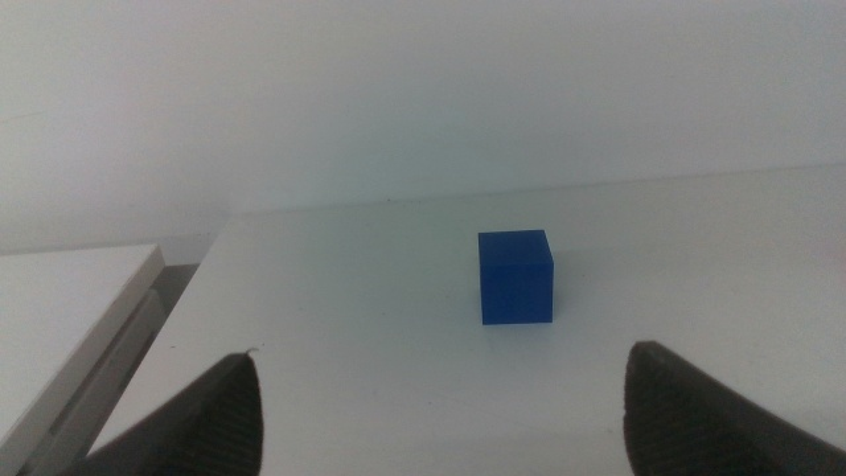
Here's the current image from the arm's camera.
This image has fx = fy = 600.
grip width for the blue cube: 4.9 cm
distance camera to the pale ledge: 50.2 cm
estimated 3D distance, the blue cube at [514, 277] to the pale ledge at [79, 311]: 36.5 cm
